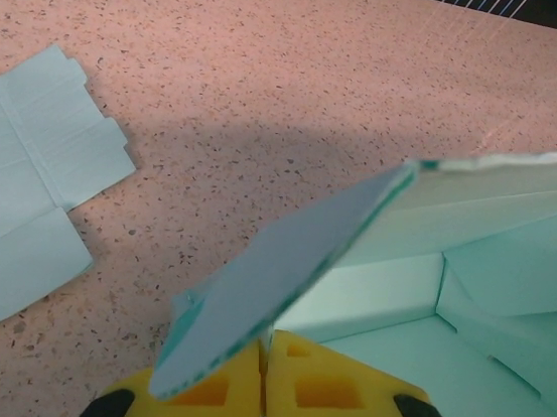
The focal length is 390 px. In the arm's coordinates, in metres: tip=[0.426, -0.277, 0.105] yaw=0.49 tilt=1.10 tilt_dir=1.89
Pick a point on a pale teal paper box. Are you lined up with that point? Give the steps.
Pale teal paper box: at (456, 294)
Where the gripper would land if lowered vertically: (193, 404)
Error right in the picture ≈ 0.125 m
Error up in the picture ≈ 0.054 m
Picture right, in the arm's axes = (cos(yaw), sin(yaw)) = (cos(0.49), sin(0.49)) = (0.882, 0.471)
Picture up, in the arm's axes = (-sin(yaw), cos(yaw)) = (-0.471, 0.882)
Move = error right × picture right + error up × picture up = 0.125 × (0.882, 0.471) + 0.054 × (-0.471, 0.882) = (0.085, 0.107) m
Goal = tip + move = (0.426, -0.277) + (0.085, 0.107) = (0.511, -0.170) m
Length of the move = √(0.085² + 0.107²) = 0.137 m
Lined up (within 0.02 m)? 0.137 ≥ 0.02, so no
